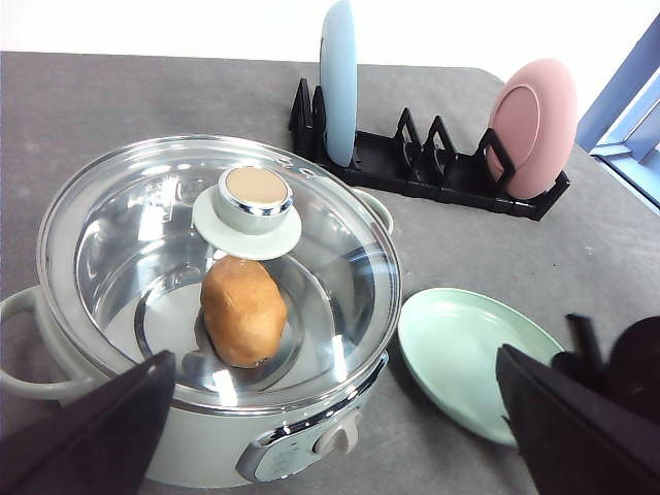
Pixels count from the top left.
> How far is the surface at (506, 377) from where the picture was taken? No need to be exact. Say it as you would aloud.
twelve centimetres
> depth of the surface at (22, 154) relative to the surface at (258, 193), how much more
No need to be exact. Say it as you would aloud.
twenty-two centimetres
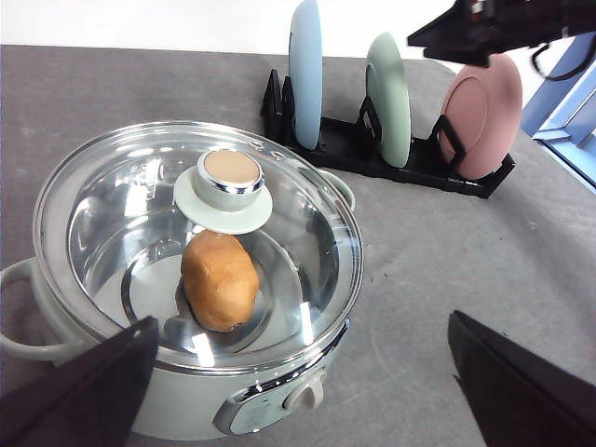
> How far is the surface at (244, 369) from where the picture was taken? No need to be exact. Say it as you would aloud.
twenty-six centimetres
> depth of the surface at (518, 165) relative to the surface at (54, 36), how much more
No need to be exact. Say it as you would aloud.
twenty-four centimetres
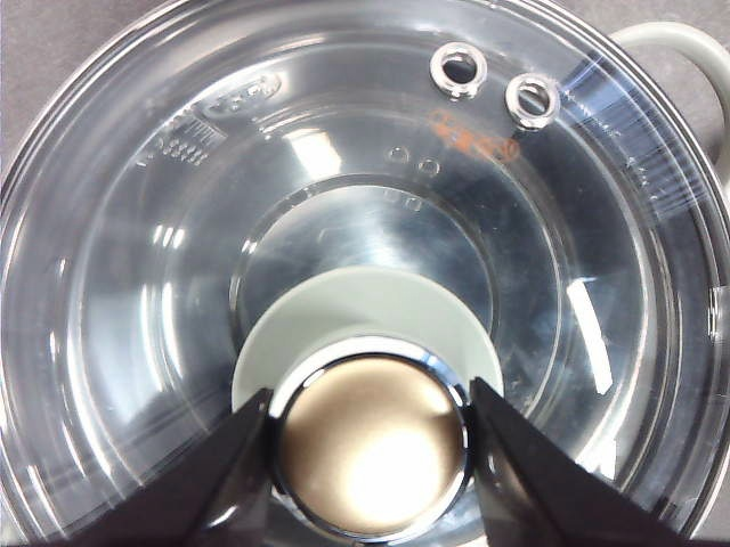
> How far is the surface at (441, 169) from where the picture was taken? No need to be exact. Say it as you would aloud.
twenty-five centimetres
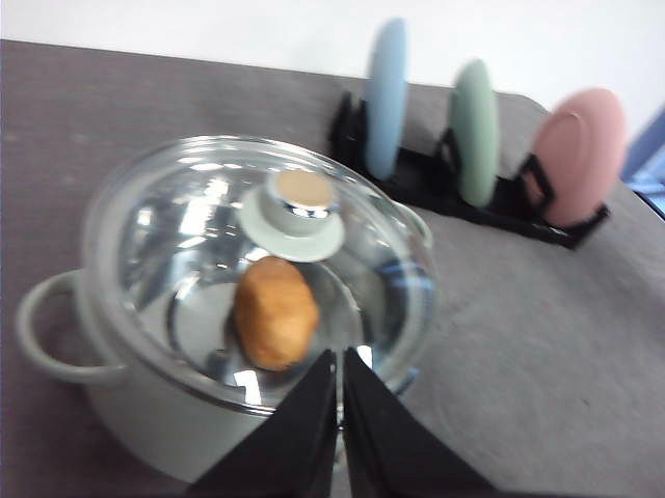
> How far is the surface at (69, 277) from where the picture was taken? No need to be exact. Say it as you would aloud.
twenty-eight centimetres
